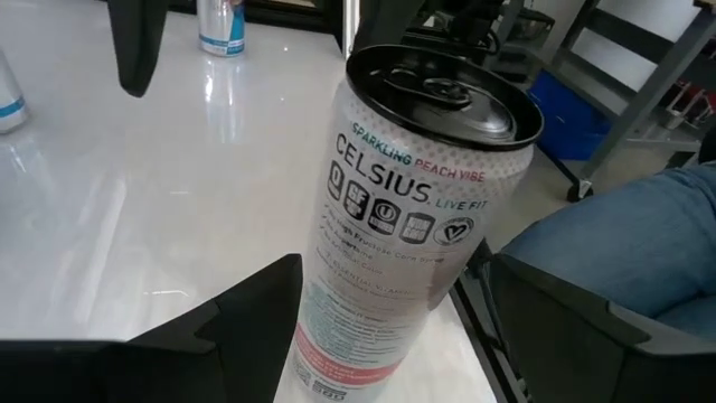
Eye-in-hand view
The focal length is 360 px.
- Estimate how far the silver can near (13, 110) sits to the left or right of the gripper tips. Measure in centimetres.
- 26.6 cm to the left
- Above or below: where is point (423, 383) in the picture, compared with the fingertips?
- below
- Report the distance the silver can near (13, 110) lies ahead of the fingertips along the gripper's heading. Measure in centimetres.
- 17.4 cm
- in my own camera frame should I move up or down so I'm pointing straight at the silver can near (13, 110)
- up
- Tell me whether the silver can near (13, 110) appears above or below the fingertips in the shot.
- above
